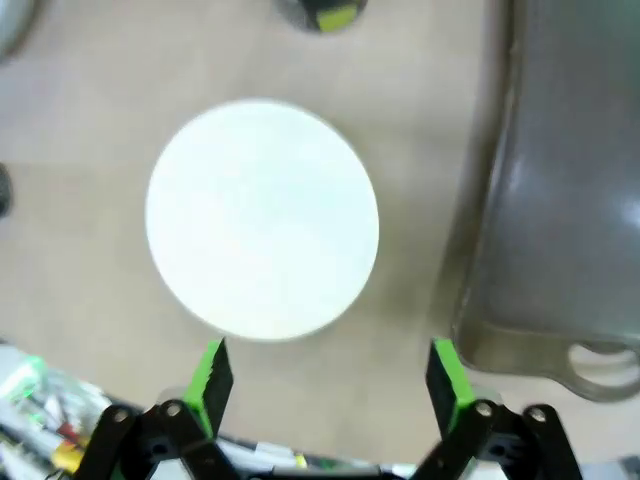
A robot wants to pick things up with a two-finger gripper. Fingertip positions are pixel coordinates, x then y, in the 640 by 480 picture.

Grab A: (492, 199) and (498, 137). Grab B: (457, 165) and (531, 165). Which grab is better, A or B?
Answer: B

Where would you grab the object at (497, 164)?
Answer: [[468, 166], [519, 177]]

